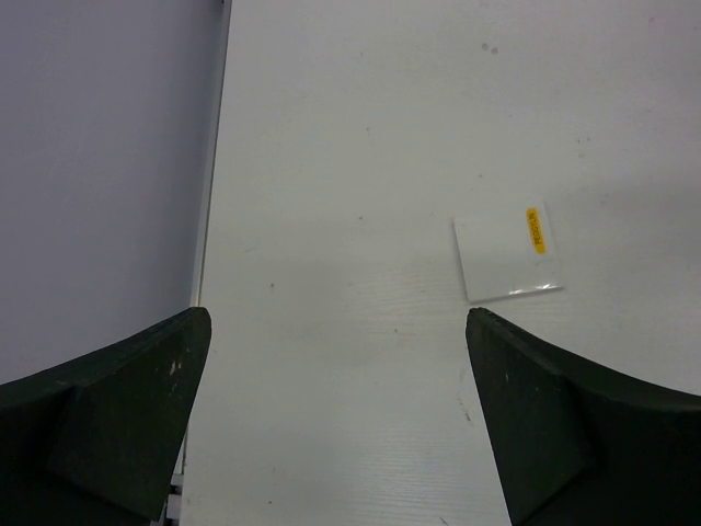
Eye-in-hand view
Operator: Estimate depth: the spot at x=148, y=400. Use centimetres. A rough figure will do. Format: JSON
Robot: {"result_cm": 11}
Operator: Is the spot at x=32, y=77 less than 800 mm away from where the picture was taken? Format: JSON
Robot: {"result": true}
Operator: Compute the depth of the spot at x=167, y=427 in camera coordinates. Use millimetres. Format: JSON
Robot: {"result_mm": 116}
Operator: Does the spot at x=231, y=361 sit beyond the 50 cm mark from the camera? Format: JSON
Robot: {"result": false}
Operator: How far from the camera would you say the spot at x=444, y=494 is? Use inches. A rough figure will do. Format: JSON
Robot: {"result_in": 13}
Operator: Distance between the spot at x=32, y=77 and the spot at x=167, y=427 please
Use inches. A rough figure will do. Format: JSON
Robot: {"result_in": 14}
